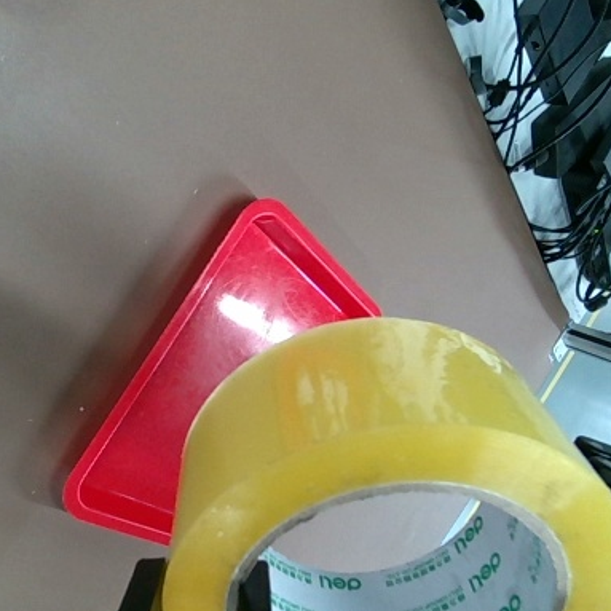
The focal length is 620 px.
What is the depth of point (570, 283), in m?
1.083
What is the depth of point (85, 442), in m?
0.570
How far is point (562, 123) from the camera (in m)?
0.847
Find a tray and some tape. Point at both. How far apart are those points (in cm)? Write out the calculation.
Tray: pixel (204, 370), depth ≈ 62.2 cm
Tape: pixel (396, 434), depth ≈ 11.9 cm
Difference across the image ≈ 6.6 cm
Depth difference = 62.2 - 11.9 = 50.3 cm
Total distance = sqrt(difference across the image^2 + depth difference^2) = sqrt(6.6^2 + 50.3^2) = 50.7 cm
